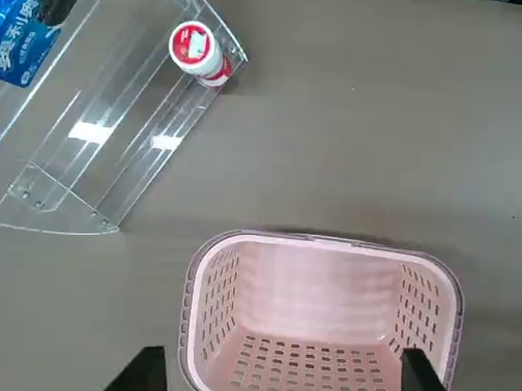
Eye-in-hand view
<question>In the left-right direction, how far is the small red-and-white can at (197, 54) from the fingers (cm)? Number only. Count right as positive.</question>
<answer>-12</answer>
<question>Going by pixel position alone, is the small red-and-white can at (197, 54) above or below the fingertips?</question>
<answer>above</answer>
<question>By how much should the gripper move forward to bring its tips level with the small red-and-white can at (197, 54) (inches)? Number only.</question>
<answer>13</answer>
